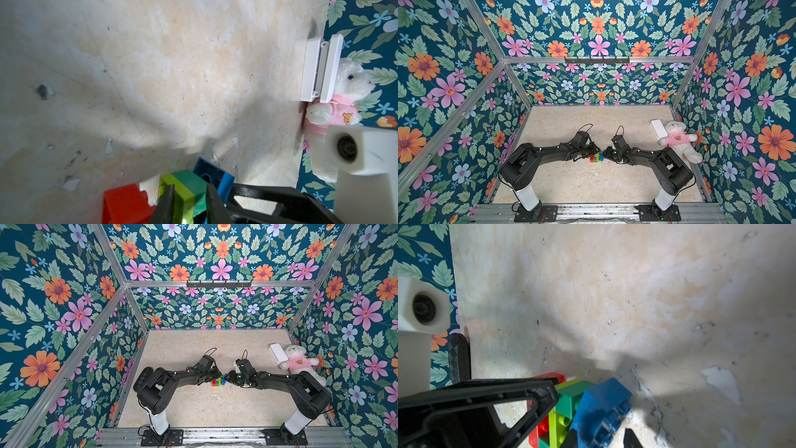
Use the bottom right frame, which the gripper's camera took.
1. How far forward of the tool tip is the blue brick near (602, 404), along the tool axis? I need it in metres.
0.005 m
